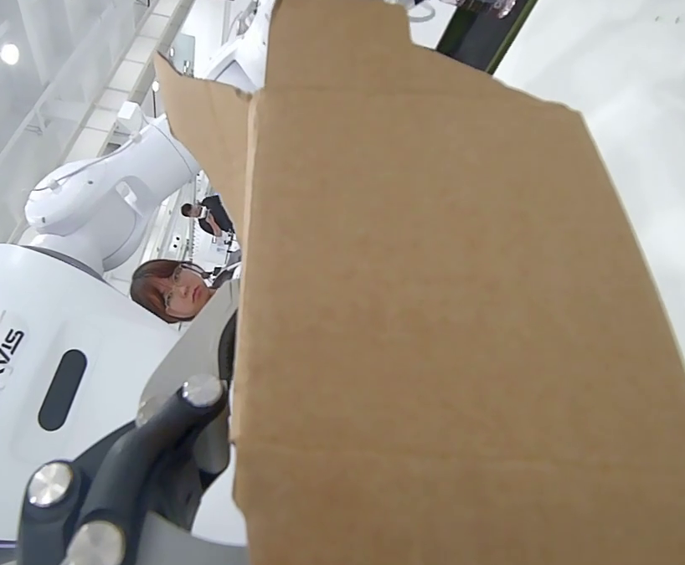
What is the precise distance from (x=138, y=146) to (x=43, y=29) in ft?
19.155

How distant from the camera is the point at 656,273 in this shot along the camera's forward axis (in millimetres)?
335

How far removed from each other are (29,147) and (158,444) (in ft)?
19.793

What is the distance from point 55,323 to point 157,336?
100 millimetres

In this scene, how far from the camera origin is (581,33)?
436 millimetres

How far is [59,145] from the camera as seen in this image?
4837 millimetres

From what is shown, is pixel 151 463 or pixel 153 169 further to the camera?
pixel 153 169

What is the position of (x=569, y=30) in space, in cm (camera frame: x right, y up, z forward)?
(24.4, 27.2, 45.2)

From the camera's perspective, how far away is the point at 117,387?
0.331m

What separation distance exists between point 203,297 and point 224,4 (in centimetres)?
705.5

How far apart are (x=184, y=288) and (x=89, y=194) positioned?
0.647 metres

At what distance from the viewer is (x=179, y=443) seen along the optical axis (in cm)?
7.1

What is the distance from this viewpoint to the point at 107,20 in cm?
515.7

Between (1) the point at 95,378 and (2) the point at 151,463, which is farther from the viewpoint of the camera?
(1) the point at 95,378

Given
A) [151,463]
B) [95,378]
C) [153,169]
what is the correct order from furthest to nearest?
1. [153,169]
2. [95,378]
3. [151,463]

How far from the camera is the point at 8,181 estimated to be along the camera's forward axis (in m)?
4.082

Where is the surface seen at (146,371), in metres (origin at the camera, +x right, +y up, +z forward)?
(-0.188, -0.085, 0.354)

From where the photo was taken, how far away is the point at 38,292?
315mm

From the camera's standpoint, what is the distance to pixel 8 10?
3.570m

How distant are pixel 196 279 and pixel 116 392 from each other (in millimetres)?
778

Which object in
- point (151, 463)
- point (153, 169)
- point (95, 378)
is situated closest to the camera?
point (151, 463)

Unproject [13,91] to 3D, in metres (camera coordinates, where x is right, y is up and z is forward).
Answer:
(-3.888, 2.305, 3.947)
